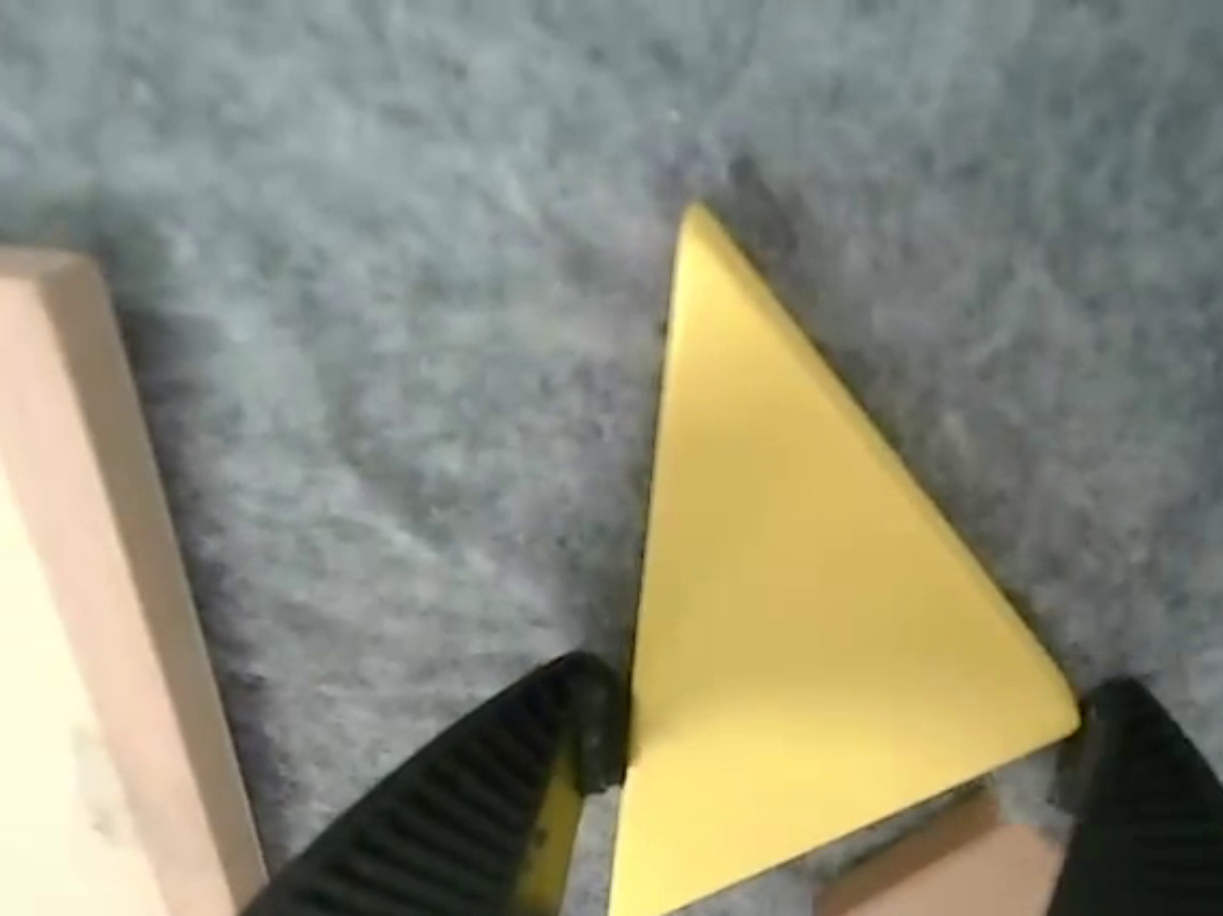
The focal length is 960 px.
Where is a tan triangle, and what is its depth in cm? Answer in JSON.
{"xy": [966, 884], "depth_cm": 12.5}
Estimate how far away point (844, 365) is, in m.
0.096
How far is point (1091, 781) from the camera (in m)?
0.098
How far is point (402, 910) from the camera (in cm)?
8.2
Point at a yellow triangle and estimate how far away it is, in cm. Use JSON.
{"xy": [837, 670], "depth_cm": 10.7}
